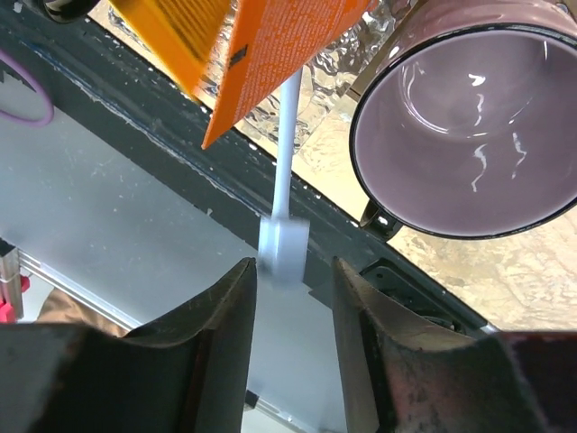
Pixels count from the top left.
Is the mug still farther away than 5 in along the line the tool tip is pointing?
No.
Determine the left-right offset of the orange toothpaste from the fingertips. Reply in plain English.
It's 0.1 in left.
